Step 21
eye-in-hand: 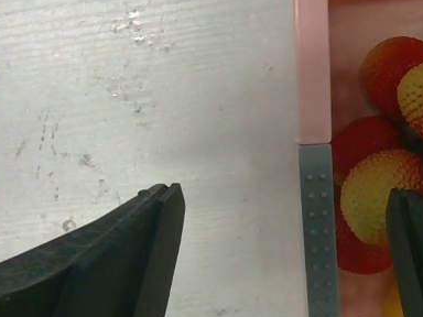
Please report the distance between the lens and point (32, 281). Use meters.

It's 0.080 m away.

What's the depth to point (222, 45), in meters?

Around 0.229 m.

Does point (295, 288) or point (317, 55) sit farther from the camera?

My answer is point (295, 288).

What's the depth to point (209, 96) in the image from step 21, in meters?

The depth is 0.235 m.

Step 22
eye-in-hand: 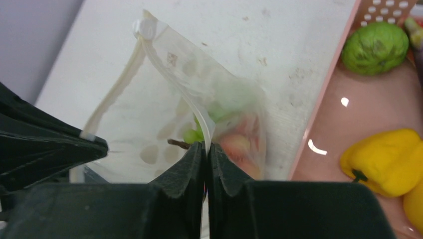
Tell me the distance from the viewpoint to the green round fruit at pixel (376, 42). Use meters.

The camera is 0.268 m from the green round fruit at pixel (376, 42).

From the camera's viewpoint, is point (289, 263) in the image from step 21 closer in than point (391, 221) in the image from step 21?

nope

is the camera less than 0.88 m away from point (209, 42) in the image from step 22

yep

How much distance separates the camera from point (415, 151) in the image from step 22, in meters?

It's roughly 0.253 m from the lens.

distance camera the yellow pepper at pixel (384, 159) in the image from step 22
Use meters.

Somewhere near 0.250 m.

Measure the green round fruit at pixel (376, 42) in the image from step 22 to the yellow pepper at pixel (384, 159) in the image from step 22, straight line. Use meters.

0.144 m

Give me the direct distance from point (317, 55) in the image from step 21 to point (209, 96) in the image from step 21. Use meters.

roughly 0.094 m

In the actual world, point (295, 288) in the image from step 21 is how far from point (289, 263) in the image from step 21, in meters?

Roughly 0.014 m in a straight line.

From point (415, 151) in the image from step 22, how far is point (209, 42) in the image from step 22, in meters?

Roughly 0.357 m.

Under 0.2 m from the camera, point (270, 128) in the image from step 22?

nope

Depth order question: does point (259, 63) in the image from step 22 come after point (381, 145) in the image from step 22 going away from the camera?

yep

